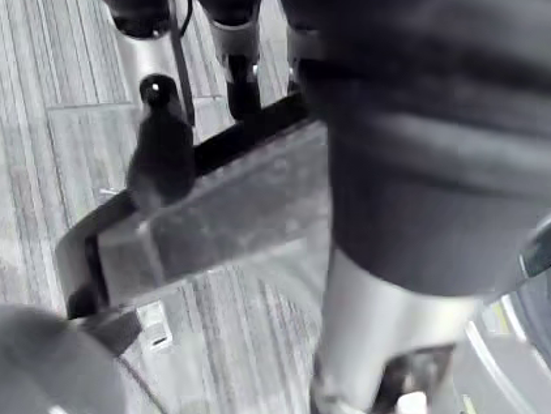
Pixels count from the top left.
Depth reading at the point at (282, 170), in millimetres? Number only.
124
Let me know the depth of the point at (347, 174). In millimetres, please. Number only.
63
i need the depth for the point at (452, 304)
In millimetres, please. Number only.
67
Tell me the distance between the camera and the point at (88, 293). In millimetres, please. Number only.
180
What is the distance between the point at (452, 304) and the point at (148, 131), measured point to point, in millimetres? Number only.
105
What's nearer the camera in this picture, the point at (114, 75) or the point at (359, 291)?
point at (359, 291)
